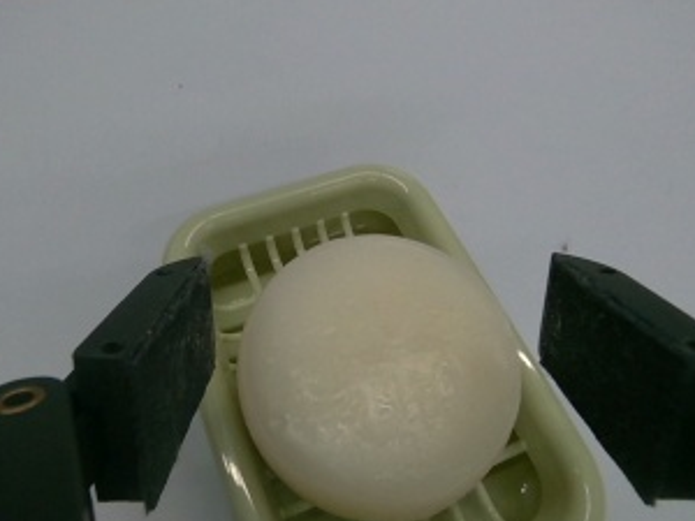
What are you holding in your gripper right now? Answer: Nothing, the jaws are open
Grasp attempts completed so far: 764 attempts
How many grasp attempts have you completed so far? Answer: 764 attempts
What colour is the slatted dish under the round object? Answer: Pale yellowish green
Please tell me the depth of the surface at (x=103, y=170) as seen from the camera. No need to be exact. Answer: 0.19 m
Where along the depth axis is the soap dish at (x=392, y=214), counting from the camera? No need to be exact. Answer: 0.16 m
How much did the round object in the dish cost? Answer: I can't tell its price from a photo.
